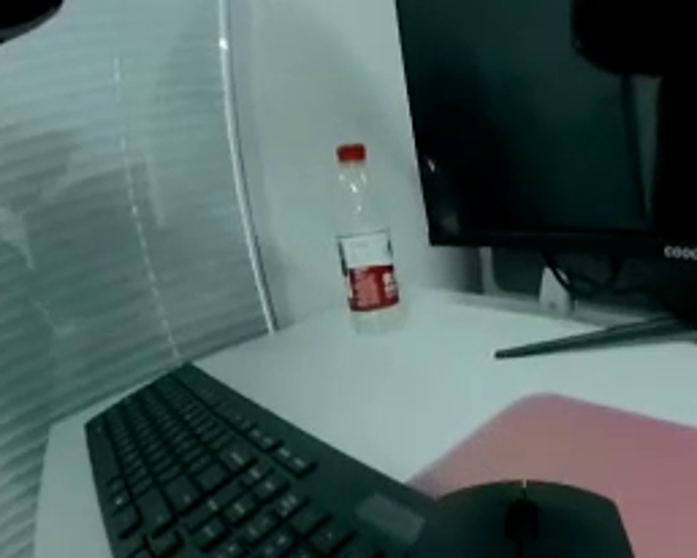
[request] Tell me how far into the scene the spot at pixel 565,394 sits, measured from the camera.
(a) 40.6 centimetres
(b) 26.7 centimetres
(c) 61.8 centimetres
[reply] b
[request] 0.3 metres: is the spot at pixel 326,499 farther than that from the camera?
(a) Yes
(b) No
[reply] b
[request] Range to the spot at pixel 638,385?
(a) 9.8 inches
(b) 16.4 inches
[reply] a
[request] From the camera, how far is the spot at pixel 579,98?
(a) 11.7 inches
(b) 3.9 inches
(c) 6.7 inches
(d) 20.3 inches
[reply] a
